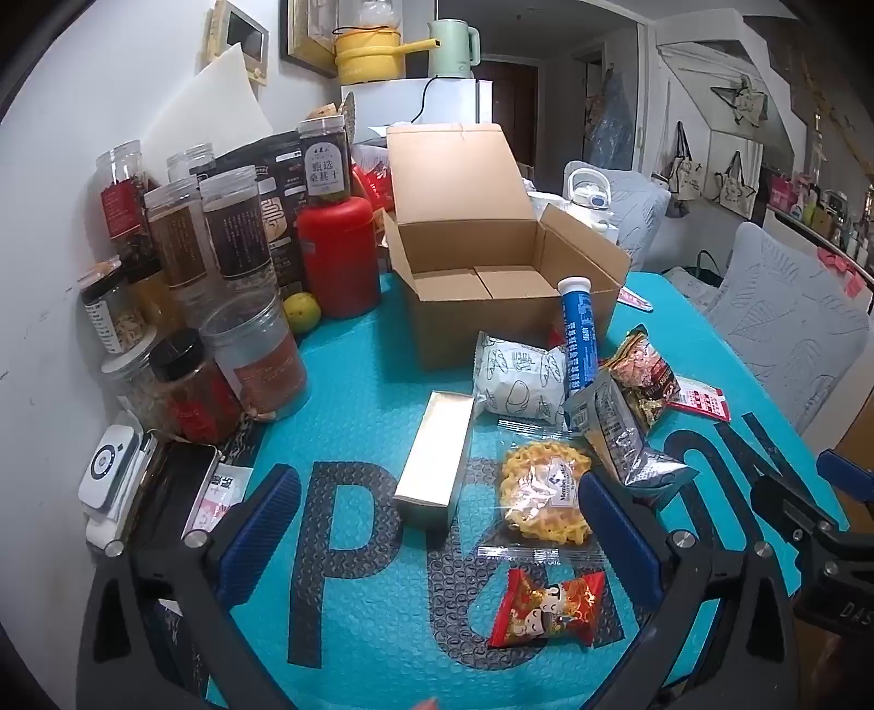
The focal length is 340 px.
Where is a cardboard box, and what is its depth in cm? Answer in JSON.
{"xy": [426, 494], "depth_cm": 20.1}
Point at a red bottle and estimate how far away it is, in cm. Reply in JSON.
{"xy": [338, 242], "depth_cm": 37.5}
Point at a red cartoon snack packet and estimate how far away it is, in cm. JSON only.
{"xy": [568, 607], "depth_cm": 14.8}
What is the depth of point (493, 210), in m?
0.490
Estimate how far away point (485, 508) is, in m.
0.236
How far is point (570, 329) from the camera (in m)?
0.286
